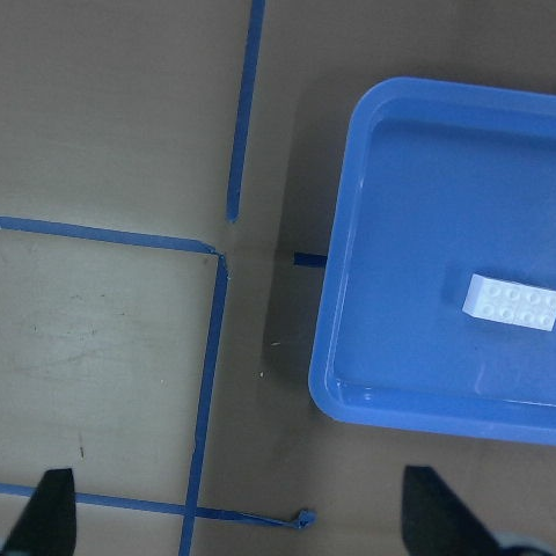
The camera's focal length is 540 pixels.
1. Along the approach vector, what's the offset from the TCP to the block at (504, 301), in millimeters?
263 mm
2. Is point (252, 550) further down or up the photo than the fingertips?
down
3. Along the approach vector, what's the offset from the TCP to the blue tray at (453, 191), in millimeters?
275 mm
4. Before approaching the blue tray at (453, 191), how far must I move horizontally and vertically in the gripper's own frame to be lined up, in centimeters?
right: 18.8 cm / up: 9.9 cm
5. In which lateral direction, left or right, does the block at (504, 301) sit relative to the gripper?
right
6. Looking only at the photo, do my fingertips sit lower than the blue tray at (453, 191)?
yes
